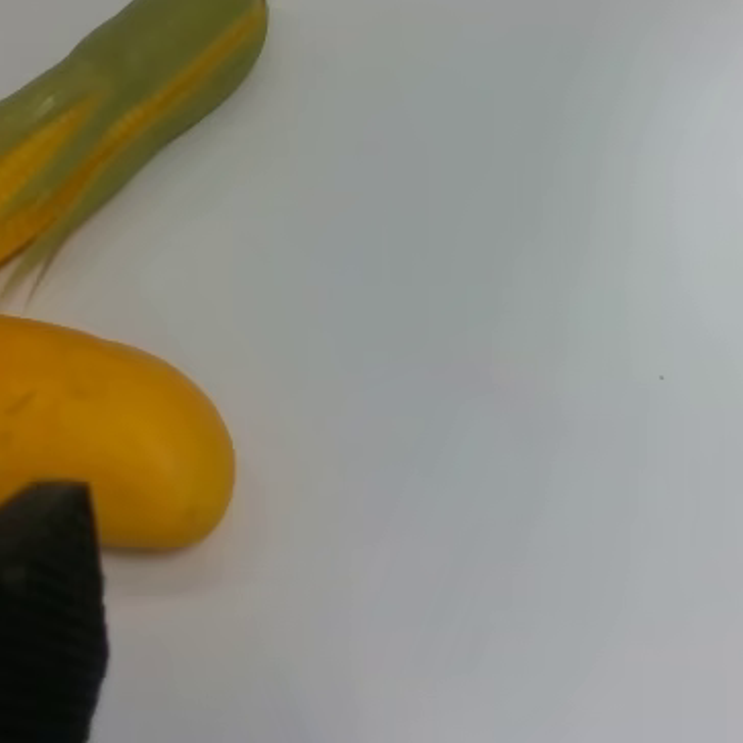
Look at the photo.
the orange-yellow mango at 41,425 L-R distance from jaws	12.5cm to the left
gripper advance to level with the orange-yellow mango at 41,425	21.2cm
